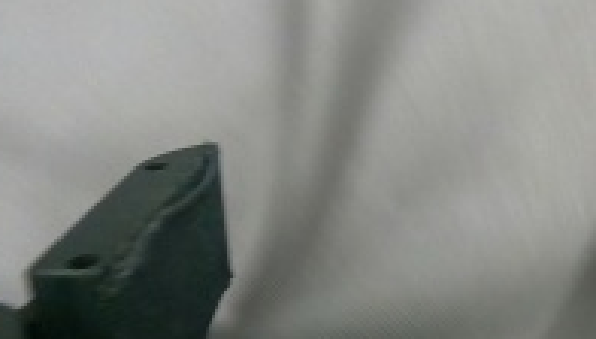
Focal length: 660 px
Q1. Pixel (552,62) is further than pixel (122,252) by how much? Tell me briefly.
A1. by 0.068 metres

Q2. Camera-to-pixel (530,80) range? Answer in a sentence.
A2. That's 0.143 metres.

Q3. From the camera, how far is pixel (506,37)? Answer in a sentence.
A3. Its depth is about 0.147 metres.

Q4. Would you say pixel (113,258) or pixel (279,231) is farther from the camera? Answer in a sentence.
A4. Pixel (279,231) is further.

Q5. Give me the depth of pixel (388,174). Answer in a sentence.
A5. I'd estimate 0.135 metres.

